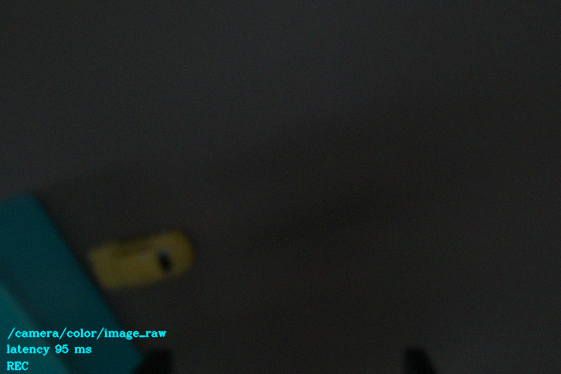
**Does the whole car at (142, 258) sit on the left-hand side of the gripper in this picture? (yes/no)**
yes

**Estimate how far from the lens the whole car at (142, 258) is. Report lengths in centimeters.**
39.3 centimeters

